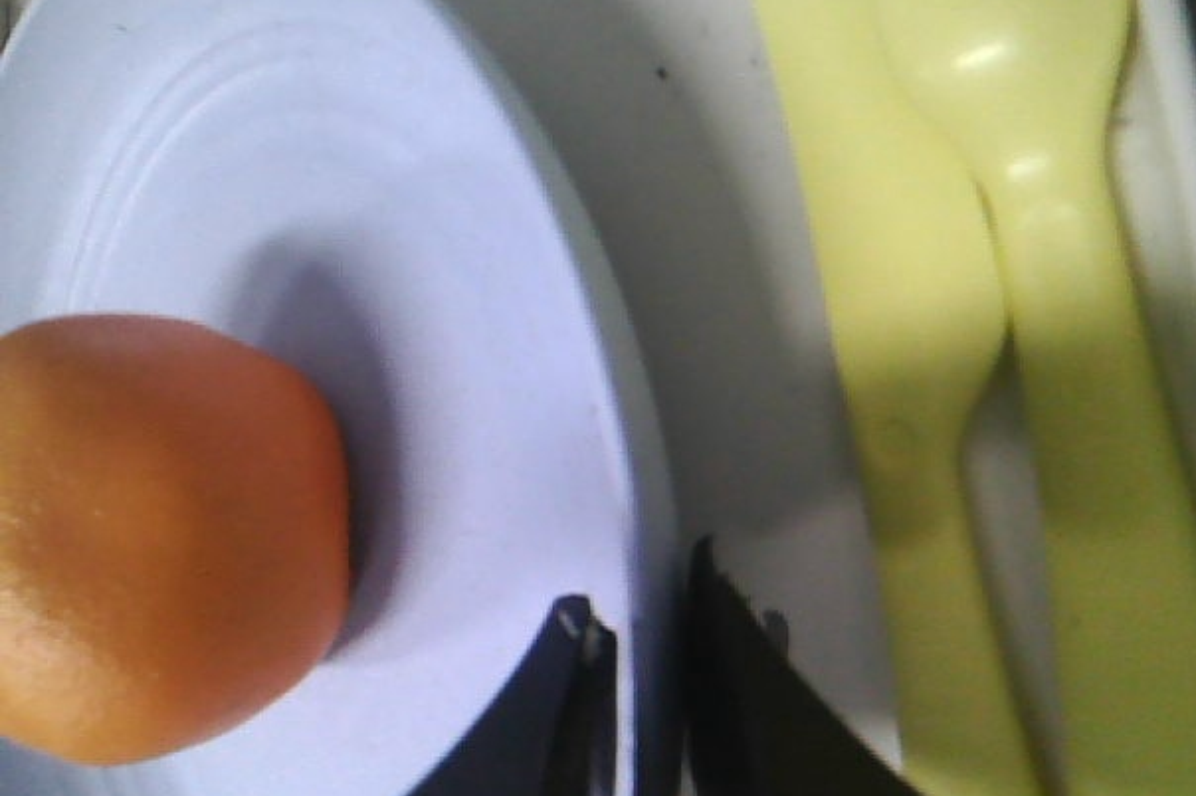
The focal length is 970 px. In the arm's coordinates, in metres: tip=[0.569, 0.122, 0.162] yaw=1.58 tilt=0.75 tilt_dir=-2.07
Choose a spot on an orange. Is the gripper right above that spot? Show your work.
Orange: at (173, 474)
Spot straight below the gripper: (763, 621)
Offset right in the picture ≈ -0.056 m
Offset up in the picture ≈ 0.023 m
Picture right, in the arm's axes = (cos(yaw), sin(yaw)) = (cos(1.58), sin(1.58)) = (-0.009, 1.000)
Picture up, in the arm's axes = (-sin(yaw), cos(yaw)) = (-1.000, -0.009)
Move = offset right × picture right + offset up × picture up = -0.056 × (-0.009, 1.000) + 0.023 × (-1.000, -0.009) = (-0.022, -0.056) m
Target = tip + move = (0.569, 0.122) + (-0.022, -0.056) = (0.547, 0.066) m
Length of the move = √((-0.022)² + (-0.056)²) = 0.060 m
Lined up (within 0.02 m)? 0.060 ≥ 0.02, so no
